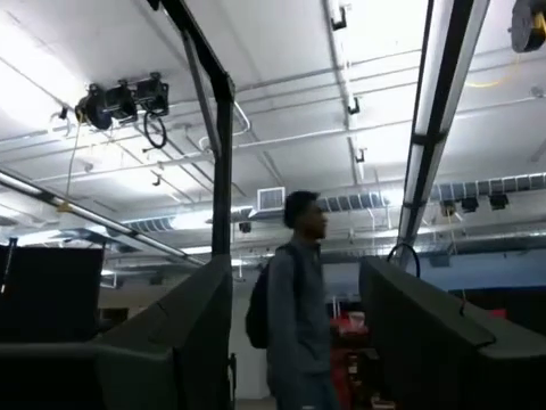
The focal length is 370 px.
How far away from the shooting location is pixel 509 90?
3285mm

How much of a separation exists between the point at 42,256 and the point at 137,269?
152.38 inches

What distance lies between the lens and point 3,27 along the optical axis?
2385 mm

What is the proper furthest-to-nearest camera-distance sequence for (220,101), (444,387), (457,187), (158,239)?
(158,239)
(457,187)
(220,101)
(444,387)

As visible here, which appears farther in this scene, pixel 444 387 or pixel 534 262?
pixel 534 262

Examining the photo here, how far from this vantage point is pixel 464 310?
0.233ft

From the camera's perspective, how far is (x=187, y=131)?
3.527 meters

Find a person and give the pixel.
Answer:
[290, 308]

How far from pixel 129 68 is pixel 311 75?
1494 millimetres

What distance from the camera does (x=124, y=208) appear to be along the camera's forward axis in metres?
4.849

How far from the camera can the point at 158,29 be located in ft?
8.219

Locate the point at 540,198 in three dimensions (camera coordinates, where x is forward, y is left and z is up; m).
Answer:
(4.919, -3.513, 0.083)

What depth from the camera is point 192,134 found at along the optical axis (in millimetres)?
3612

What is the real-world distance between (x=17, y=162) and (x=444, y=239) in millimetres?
5485

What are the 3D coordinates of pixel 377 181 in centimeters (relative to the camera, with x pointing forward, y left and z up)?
(486.1, -135.3, 30.6)

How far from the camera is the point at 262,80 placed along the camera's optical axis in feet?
10.539

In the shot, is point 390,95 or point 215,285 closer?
point 215,285

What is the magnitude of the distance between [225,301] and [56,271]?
230.4cm
